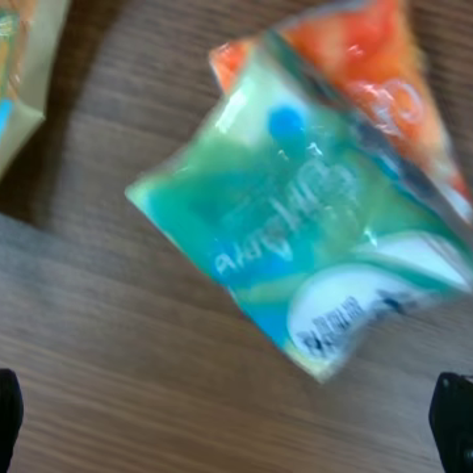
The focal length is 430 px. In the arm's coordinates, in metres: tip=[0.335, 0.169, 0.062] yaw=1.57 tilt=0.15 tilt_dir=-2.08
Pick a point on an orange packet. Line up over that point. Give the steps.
Orange packet: pixel (351, 37)
Spot straight below the gripper: (252, 259)
Error right in the image ≈ 0.026 m
Error up in the image ≈ 0.076 m
Image right, in the arm's axes = (cos(yaw), sin(yaw)) = (cos(1.57), sin(1.57)) = (0.001, 1.000)
Image up, in the arm's axes = (-sin(yaw), cos(yaw)) = (-1.000, 0.001)
Move = error right · image right + error up · image up = 0.026 · (0.001, 1.000) + 0.076 · (-1.000, 0.001) = (-0.076, 0.026) m
New position = tip + move = (0.335, 0.169) + (-0.076, 0.026) = (0.259, 0.195) m
Distance to move = √((-0.076)² + 0.026²) = 0.080 m
Lined up already (within 0.02 m)? 0.080 ≥ 0.02, so no
